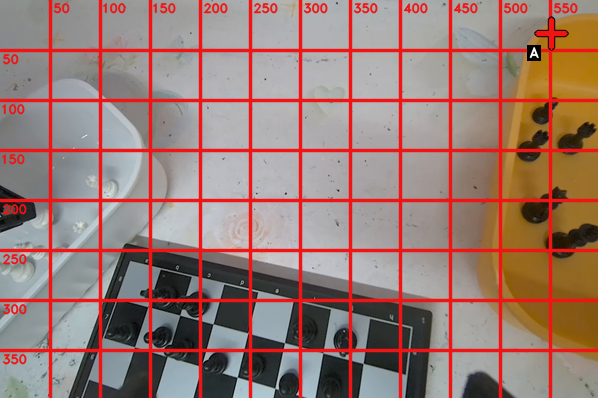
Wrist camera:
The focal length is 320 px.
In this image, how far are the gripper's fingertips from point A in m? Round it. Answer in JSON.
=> {"result_m": 0.32}
